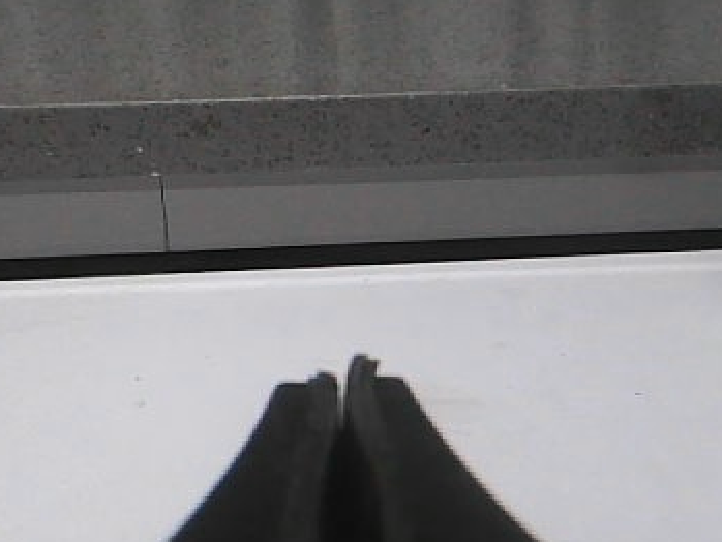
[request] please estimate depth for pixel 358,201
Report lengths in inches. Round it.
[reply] Roughly 21in from the viewpoint.
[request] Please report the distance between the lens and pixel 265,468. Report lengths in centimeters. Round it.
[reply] The depth is 10cm.
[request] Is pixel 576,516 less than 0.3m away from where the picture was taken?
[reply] no
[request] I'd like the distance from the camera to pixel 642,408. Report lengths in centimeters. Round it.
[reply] Maybe 43cm.
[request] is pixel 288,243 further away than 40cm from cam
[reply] yes
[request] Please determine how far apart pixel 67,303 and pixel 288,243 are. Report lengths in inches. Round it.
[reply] About 5in apart.
